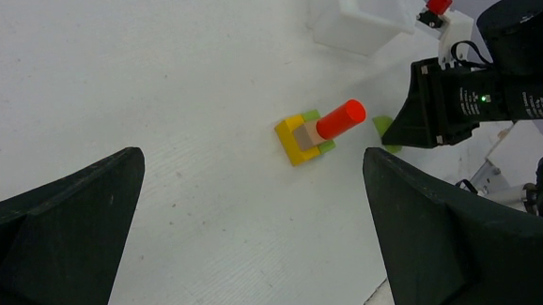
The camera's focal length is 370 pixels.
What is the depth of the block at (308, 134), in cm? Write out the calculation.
True span ≈ 2.5 cm
Endpoints: (303, 123), (313, 145)
Apparent span = √((313 - 303)² + (145 - 123)²) = 24 px
Depth = focal length × true span / apparent span = 370 × 2.5 / 24 = 38.5 cm
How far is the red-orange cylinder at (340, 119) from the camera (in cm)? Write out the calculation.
True span ≈ 2.3 cm
Endpoints: (335, 109), (346, 130)
Apparent span = √((346 - 335)² + (130 - 109)²) = 24 px
Depth = focal length × true span / apparent span = 370 × 2.3 / 24 = 35.5 cm
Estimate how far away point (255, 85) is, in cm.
42.9
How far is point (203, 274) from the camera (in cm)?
31.6
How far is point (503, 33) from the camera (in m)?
0.314
